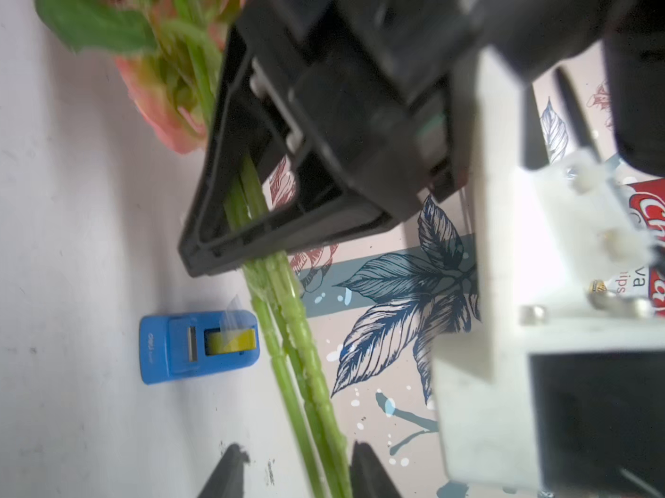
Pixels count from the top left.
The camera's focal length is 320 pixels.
> How far must I push the gripper forward so the fingertips line up with the blue dispenser located at (197, 347)? Answer in metres. Roughly is fine. Just the number.
0.16
> In the wrist camera's image, what's the vertical gap between the stems located at (291, 343) and the gripper's pointing direction? Answer in metres. Roughly is fine. Just the number. Count up as positive.
0.02
> In the gripper's frame of reference, is the pink rose located at (163, 112) up or down from the jaws' axis, and how much? Answer in metres. Roughly is fine. Just the number. Positive means up.
0.09
> Forward distance along the gripper's axis, fingertips to the stems located at (291, 343)? Answer in metres. Roughly is fine. Just the number.
0.03
> What's the distance from my viewpoint to the pink rose located at (163, 112)? Answer in metres. Roughly is fine. Just the number.
0.14
> Operator check: the pink rose located at (163, 112) left or right of TCP?
left
> how much do we shift the wrist sideways to center the fingers on the blue dispenser located at (197, 347)
Answer in metres. Roughly is fine. Just the number. Positive means left.
0.09
